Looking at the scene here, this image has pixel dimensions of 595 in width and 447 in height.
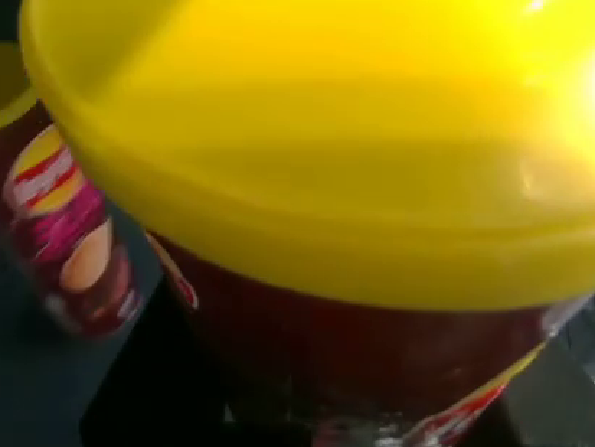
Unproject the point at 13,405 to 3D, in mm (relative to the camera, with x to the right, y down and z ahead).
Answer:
(-192, 123, 313)

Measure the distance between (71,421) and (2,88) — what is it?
0.706 feet

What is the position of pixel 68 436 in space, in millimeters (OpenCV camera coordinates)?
(-149, 139, 303)

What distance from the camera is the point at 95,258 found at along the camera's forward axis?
1.006 ft

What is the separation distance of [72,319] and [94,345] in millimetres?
32

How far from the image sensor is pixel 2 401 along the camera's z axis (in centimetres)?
31.4

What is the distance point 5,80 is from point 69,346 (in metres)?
0.204

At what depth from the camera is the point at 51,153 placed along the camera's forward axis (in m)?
0.239

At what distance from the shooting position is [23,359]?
1.101 ft

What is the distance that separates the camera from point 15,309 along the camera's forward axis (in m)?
0.360

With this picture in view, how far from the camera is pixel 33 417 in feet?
1.014

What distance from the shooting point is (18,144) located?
0.223m

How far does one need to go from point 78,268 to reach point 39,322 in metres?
0.094

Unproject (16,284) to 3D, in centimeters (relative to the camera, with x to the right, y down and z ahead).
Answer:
(-22.6, 4.9, 37.4)

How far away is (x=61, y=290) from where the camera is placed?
302 mm

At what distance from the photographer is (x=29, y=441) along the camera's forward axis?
299mm

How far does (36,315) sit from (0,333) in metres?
0.027
